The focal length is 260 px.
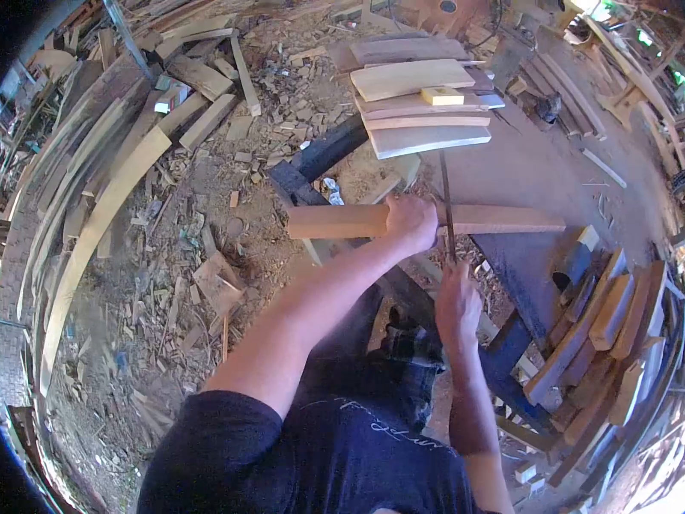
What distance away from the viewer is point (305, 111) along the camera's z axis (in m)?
1.411

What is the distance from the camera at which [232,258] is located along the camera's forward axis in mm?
1158

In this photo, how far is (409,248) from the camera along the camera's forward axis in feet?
1.195

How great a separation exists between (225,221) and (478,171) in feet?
3.738

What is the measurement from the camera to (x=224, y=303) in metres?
1.066

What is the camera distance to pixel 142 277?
1.137 m

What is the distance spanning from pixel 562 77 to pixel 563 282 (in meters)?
2.377

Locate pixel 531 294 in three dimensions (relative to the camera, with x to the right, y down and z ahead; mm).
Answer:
(346, 71, 393)

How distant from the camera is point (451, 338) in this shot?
13.36 inches

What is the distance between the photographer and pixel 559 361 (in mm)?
335

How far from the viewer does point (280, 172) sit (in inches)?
19.71

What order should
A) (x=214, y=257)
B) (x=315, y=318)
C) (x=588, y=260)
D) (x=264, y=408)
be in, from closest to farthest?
(x=264, y=408) → (x=315, y=318) → (x=588, y=260) → (x=214, y=257)

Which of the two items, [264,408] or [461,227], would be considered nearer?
[264,408]

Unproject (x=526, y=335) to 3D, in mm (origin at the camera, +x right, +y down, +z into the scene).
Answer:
(338, 147, 386)

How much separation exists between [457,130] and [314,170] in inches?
12.06

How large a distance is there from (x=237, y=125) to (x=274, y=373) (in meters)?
1.589

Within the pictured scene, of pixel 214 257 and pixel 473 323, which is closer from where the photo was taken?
pixel 473 323

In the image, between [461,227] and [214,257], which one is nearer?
[461,227]

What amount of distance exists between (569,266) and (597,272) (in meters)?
0.092

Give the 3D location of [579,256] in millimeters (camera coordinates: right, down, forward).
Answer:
(489, -2, 383)

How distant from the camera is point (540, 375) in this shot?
33.3 centimetres

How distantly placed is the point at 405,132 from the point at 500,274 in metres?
0.325

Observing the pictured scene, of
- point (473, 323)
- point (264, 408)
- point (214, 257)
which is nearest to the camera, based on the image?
point (264, 408)
